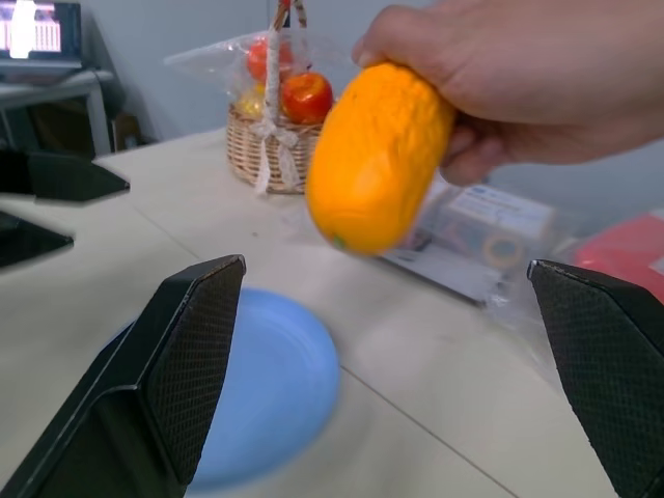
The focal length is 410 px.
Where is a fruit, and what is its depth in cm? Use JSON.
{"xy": [372, 155], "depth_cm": 14.1}
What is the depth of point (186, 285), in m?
0.07
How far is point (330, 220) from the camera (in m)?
0.14
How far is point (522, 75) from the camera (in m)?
0.13
